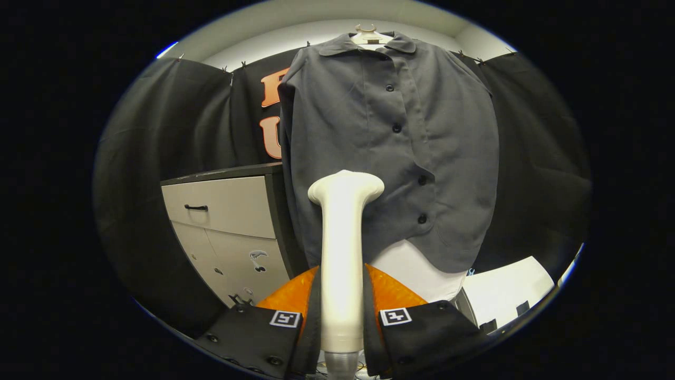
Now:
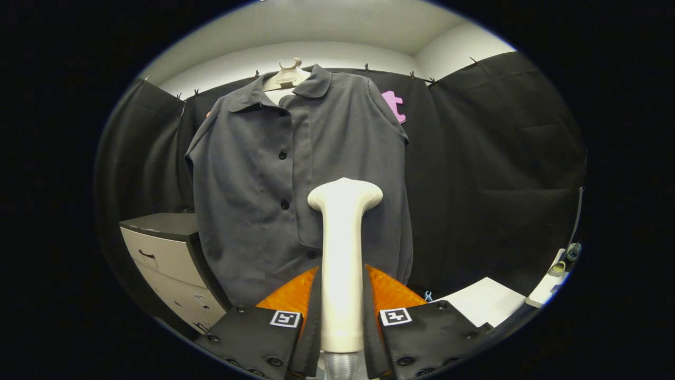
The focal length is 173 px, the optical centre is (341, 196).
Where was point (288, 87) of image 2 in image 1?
[375, 43]
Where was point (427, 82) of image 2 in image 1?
[476, 61]
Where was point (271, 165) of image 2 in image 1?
[380, 94]
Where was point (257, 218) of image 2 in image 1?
[364, 141]
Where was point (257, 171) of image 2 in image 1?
[364, 98]
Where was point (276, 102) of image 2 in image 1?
[373, 50]
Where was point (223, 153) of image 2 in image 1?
[322, 85]
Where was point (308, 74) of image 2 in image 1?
[389, 37]
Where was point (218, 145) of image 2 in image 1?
[315, 79]
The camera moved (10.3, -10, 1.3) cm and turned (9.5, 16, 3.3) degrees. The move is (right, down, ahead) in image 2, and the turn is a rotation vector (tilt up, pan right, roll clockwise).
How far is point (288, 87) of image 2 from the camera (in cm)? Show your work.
Match in image 1: (375, 43)
Lens distortion: too large to triangulate
Estimated depth ≈ 29.6 cm
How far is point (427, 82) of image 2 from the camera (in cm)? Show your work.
Match in image 1: (476, 61)
Lens distortion: too large to triangulate
Estimated depth ≈ 99.0 cm
